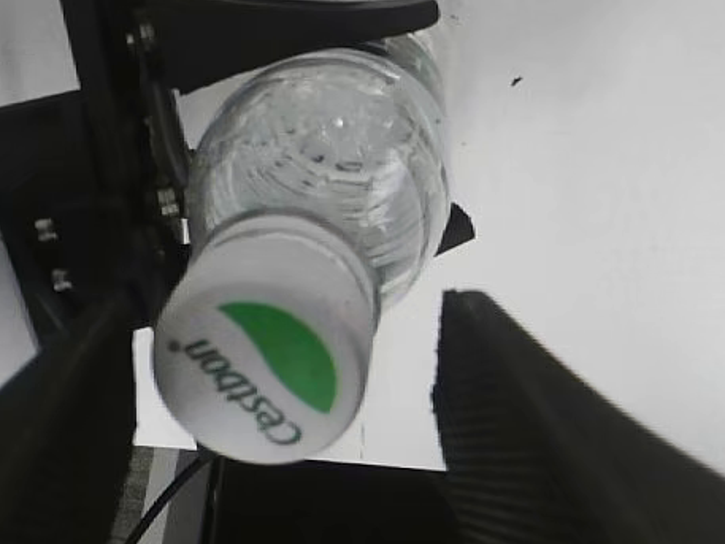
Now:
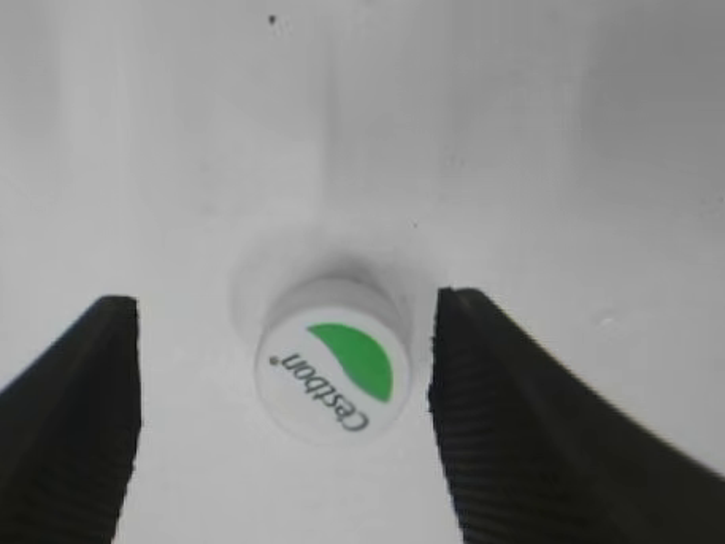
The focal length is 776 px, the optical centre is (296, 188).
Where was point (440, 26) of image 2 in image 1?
out of view
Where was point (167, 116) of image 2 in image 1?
out of view
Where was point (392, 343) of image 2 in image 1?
out of view
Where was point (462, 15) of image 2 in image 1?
out of view
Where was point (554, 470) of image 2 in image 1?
on the gripper
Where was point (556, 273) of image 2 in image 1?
out of view
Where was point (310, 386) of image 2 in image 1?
out of view
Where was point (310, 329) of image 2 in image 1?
out of view
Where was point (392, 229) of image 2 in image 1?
out of view
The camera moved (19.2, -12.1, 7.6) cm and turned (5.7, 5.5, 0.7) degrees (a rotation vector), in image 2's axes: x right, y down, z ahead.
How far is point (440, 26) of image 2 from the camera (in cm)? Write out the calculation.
Same point in image 1: out of view, so can't triangulate
Estimated depth ≈ 14.0 cm
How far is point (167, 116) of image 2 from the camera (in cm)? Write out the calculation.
Same point in image 1: out of view, so can't triangulate
Estimated depth ≈ 15.0 cm
